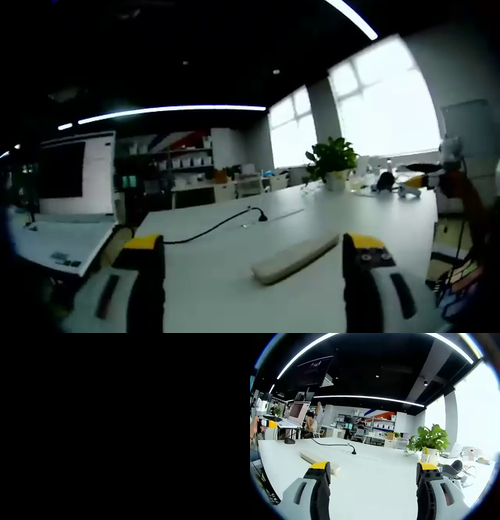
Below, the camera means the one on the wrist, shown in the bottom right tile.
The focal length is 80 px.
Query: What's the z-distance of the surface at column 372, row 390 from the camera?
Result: That's 365cm.
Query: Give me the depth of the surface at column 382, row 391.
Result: The camera is 366cm from the surface at column 382, row 391.
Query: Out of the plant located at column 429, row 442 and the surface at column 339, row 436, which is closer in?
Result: It's the plant located at column 429, row 442.
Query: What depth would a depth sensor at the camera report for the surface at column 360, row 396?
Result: Around 395cm.
